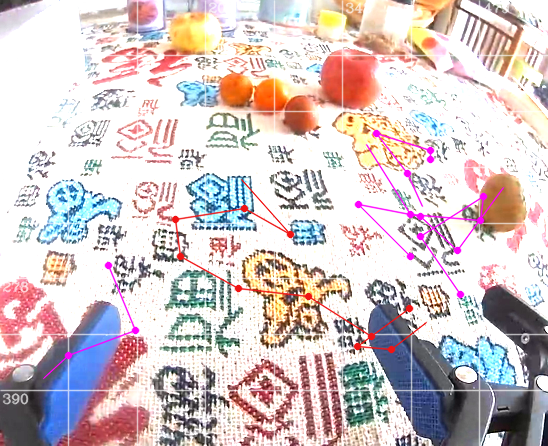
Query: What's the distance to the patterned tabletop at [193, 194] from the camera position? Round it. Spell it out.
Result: Twenty-one centimetres
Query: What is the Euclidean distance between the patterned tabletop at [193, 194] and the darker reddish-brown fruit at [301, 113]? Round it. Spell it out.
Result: Eleven centimetres
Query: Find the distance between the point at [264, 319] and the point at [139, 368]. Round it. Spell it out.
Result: Seven centimetres
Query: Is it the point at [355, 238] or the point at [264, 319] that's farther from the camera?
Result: The point at [355, 238]
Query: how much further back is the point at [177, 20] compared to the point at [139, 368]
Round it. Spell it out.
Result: Twenty centimetres
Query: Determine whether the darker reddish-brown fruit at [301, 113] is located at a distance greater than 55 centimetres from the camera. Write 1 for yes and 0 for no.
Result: 0
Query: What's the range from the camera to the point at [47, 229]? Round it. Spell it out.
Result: Seventeen centimetres
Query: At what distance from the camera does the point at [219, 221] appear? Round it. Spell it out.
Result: Nineteen centimetres
